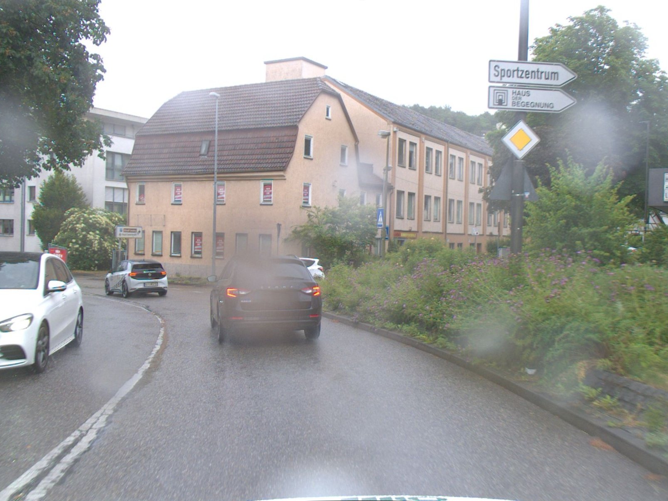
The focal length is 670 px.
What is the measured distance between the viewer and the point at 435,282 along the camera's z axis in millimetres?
10807

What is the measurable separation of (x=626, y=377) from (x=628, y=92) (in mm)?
38476

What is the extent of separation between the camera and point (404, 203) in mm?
51489

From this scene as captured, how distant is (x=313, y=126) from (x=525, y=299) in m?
33.9

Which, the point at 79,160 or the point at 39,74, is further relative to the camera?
the point at 79,160

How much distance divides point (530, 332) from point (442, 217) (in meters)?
50.4

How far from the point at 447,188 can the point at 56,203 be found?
32.3 metres

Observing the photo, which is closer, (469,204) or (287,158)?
(287,158)

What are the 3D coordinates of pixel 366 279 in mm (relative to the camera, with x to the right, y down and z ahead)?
(811, 670, 16655)

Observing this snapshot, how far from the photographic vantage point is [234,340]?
10.7 meters

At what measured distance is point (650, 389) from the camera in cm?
568

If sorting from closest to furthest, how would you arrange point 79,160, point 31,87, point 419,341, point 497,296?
point 497,296 → point 419,341 → point 31,87 → point 79,160

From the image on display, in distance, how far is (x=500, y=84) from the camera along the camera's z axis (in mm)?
10047

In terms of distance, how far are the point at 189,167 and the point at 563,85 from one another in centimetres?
3492

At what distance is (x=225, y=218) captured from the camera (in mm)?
41249

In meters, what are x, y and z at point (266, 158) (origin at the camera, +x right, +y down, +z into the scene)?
(-3.97, -5.18, 39.70)

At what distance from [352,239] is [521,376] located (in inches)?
1260

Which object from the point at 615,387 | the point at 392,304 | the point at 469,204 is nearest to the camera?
the point at 615,387

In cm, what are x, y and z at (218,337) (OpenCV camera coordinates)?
(-213, 154, 1256)

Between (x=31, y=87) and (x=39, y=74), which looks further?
(x=31, y=87)

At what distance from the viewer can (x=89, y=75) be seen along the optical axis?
50.8 ft

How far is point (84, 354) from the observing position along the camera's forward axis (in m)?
10.3

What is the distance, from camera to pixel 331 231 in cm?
3885
